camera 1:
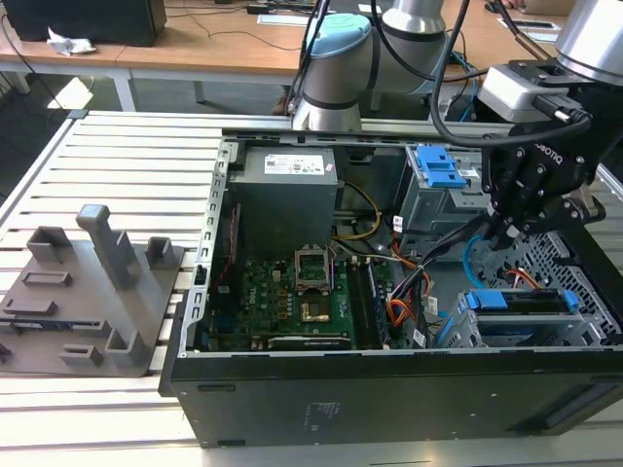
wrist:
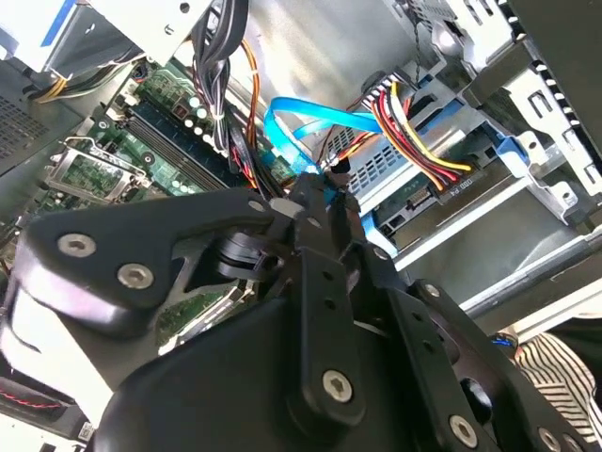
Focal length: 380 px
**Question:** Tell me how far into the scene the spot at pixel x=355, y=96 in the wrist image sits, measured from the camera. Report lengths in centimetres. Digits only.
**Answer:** 31.4

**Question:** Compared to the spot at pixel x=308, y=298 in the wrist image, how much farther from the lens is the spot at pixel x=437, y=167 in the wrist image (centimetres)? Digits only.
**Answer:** 9.7

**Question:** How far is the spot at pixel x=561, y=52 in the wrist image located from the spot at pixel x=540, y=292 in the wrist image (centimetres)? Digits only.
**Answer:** 12.2

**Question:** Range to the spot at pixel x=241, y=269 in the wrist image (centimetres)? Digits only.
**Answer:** 10.7

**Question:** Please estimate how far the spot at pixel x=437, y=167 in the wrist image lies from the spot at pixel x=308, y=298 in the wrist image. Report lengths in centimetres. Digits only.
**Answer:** 12.4

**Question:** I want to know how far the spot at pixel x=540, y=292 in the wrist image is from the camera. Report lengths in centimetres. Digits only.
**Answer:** 19.7

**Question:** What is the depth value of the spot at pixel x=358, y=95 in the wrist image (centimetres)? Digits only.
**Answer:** 31.4

